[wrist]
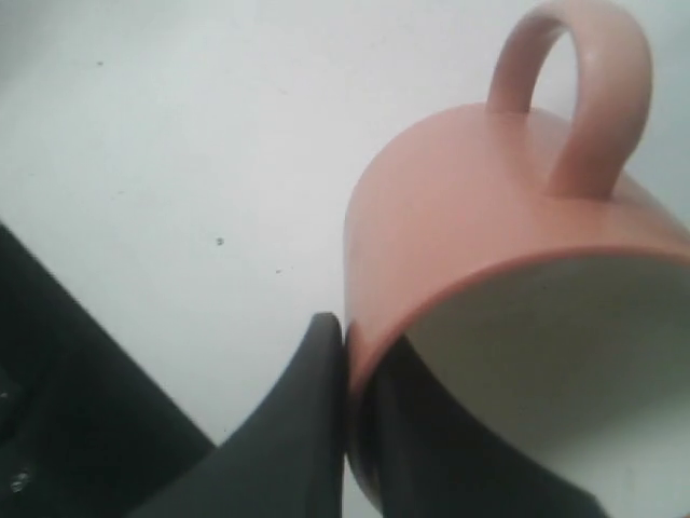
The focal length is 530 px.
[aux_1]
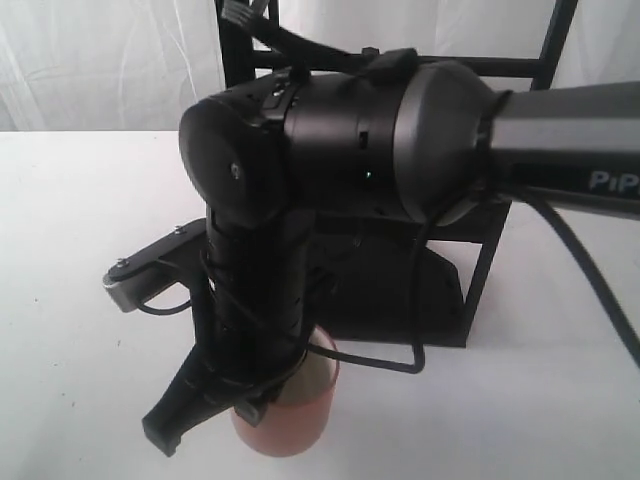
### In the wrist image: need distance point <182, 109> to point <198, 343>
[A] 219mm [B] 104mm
B

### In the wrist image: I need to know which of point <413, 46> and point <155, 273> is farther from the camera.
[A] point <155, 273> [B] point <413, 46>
A

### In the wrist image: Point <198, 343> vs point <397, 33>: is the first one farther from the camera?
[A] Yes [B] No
A

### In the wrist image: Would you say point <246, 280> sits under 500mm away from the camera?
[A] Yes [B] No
A

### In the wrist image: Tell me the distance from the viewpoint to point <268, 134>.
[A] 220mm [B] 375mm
A

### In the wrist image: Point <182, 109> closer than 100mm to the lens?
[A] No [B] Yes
A

